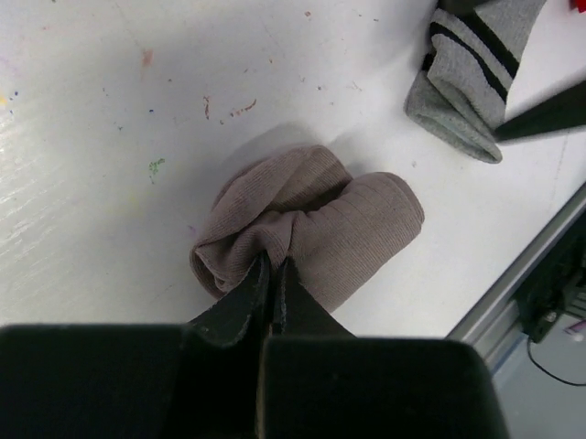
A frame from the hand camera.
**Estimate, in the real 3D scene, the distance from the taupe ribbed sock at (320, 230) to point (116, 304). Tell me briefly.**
About 8.8cm apart.

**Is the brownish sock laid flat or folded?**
The brownish sock is folded over on itself.

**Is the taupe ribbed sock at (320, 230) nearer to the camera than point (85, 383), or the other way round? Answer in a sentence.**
That would be point (85, 383).

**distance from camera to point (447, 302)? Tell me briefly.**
About 25.7cm from the camera.

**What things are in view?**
Two socks, black gripper fingers, a marked white table, a cable

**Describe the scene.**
A black gripper is at a folded taupe sock on a white tabletop with small coloured marks. A grey sock with black stripes lies near the top right. Beyond the table's edge, there are dark objects and a thin cable.

